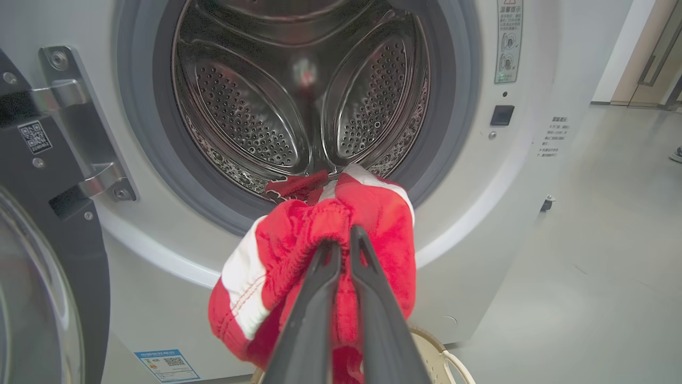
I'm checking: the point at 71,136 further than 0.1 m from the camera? yes
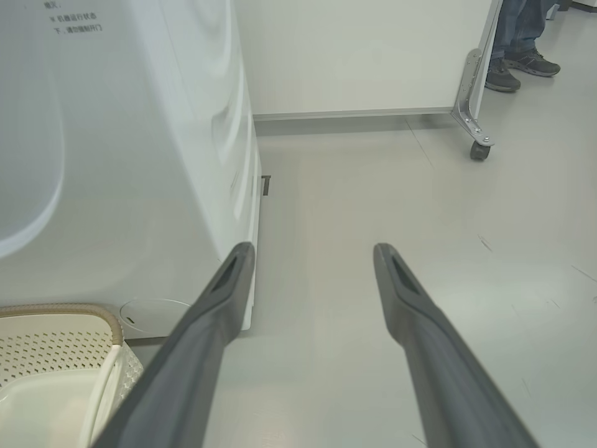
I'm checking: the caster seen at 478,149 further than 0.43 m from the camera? yes
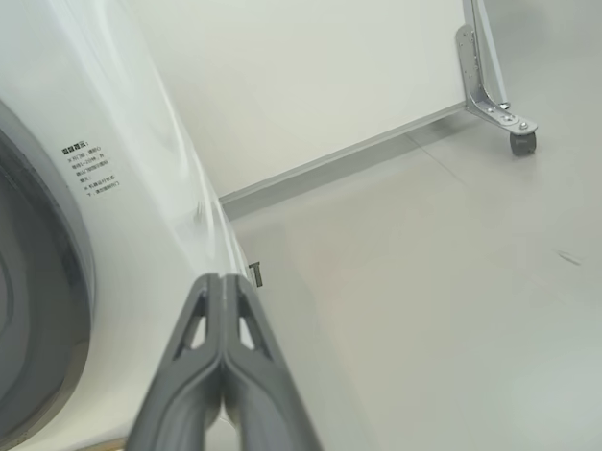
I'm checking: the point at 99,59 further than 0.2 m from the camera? yes
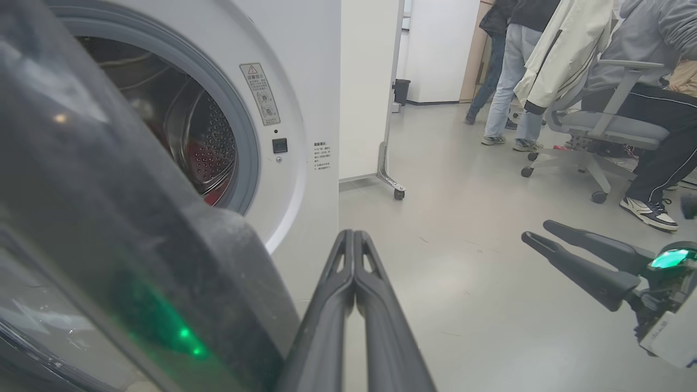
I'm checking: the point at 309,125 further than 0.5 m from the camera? no
